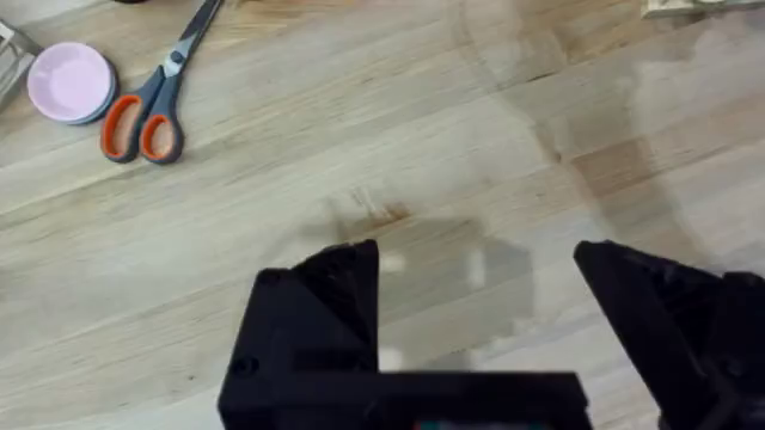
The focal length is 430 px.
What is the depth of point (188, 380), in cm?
41.6
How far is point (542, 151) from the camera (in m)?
0.439
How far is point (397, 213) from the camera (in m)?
0.433
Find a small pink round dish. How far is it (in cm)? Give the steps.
Pixel: (69, 81)
Edges: (41, 111), (98, 54)
Size in pixels = sqrt((98 - 41)^2 + (111 - 54)^2) = 81 px
True size ≈ 7.9 cm
Depth = focal length * true size / size in pixels = 430 * 7.9 / 81 = 41.9 cm
